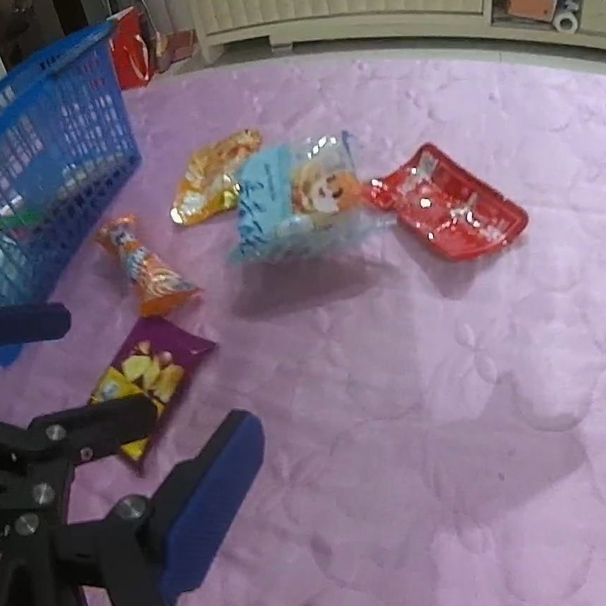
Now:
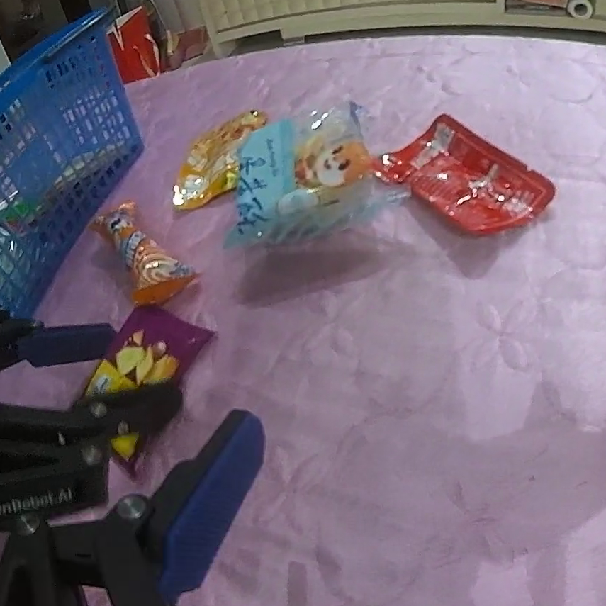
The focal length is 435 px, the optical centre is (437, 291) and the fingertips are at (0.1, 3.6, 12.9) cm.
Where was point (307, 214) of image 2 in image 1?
[303, 237]
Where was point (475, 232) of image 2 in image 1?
[455, 257]
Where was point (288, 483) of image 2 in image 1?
[287, 480]
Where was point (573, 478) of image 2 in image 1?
[538, 477]
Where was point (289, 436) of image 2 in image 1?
[288, 439]
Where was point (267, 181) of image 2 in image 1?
[266, 205]
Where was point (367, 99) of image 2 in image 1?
[357, 123]
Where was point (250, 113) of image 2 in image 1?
[245, 131]
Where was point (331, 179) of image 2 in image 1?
[325, 207]
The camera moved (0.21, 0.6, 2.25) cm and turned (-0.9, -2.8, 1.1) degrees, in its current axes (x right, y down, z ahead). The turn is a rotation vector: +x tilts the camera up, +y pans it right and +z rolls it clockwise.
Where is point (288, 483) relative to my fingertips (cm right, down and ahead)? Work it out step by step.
Match in image 1: (287, 480)
Lens distortion: large, but it mostly cancels out here
Corrected for the turn = (287, 480) rotated by (0.9, 2.8, -1.1) degrees = (315, 472)
Disparity in x = 315 - 288 = 27 px
Pixels from centre = 315 - 437 = -122 px
Depth = (focal length * move right - pixels from centre * move ahead) / disparity = (435 * 0.21 - (-122) * 2.25) / 27 = (91.35 - (-274.5)) / 27 = 365.85 / 27 = 13.6 cm
Right of the camera: about -5.2 cm
Down from the camera: about 6.7 cm
Offset = (right, down, depth) - fingertips = (-5.2, 6.7, 13.6) - (0.1, 3.6, 12.9) = (-5.3, 3.1, 0.7) cm
Between the fingers? no
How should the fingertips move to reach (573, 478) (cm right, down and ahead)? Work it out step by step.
Match in image 1: (538, 477)
Lens distortion: too large to triangulate
Estimated depth: about 13.9 cm
Right of the camera: about 4.8 cm
Down from the camera: about 6.6 cm
Offset = (right, down, depth) - fingertips = (4.8, 6.6, 13.9) - (0.1, 3.6, 12.9) = (4.7, 3.0, 1.0) cm
Between the fingers? no
